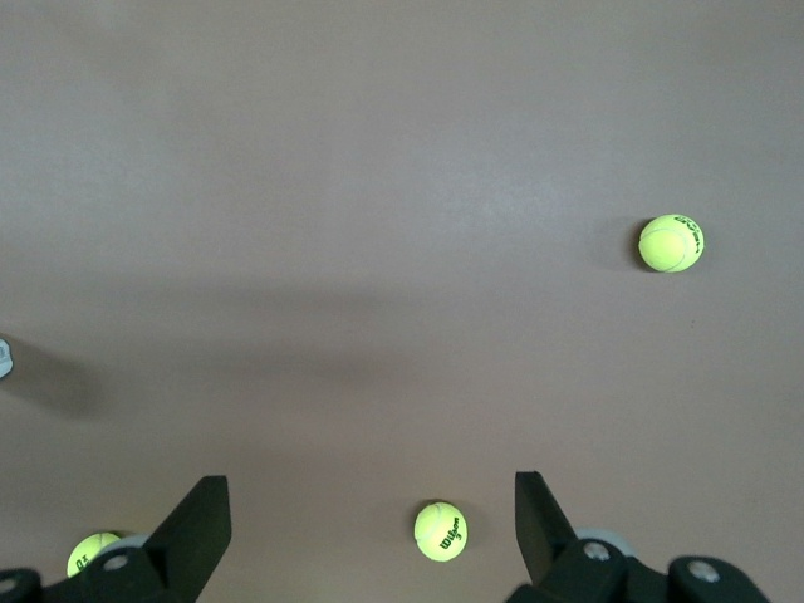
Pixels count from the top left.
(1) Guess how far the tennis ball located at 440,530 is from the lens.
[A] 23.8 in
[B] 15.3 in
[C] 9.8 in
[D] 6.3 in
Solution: A
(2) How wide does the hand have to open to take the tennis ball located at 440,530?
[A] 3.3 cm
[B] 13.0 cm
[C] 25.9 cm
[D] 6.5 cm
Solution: D
